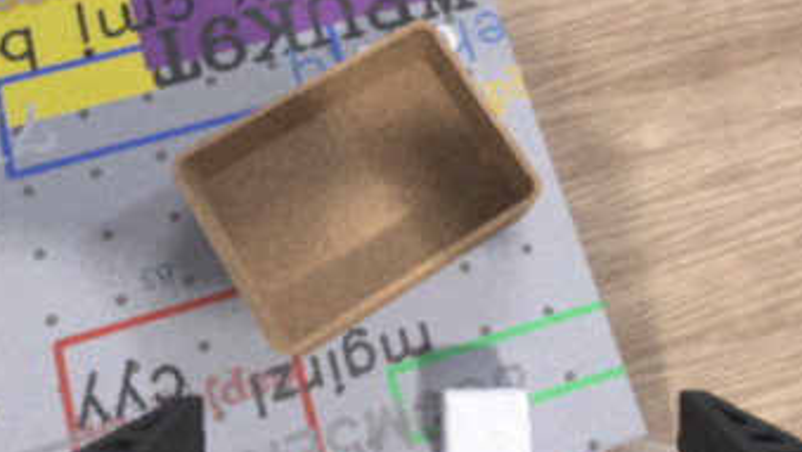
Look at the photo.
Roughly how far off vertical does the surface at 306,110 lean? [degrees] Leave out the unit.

1

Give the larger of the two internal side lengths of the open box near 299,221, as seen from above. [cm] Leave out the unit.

8.1

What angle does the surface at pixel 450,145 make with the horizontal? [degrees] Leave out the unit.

0

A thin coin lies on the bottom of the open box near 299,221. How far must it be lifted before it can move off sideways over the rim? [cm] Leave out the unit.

2.5

